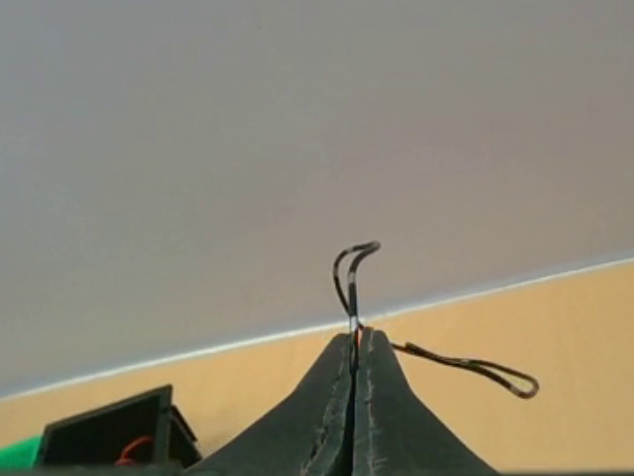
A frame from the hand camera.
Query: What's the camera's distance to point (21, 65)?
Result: About 61.3 centimeters.
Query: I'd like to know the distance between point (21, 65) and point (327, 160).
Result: About 26.9 centimeters.
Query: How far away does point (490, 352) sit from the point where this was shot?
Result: About 61.0 centimeters.
